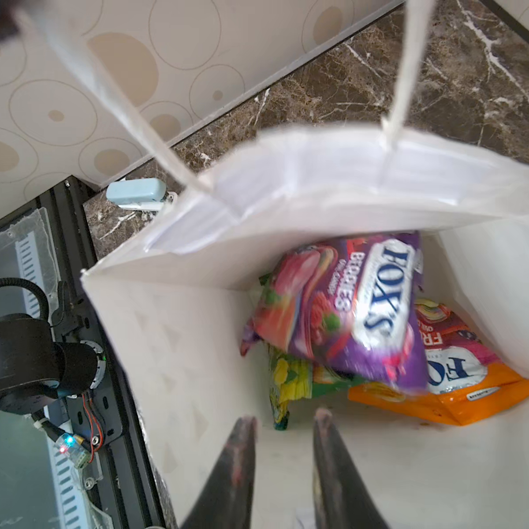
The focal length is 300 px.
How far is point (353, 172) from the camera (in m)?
0.120
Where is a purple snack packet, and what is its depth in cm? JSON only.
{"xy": [355, 311], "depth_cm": 18.9}
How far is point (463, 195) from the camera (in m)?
0.118
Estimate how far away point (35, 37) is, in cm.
35.6
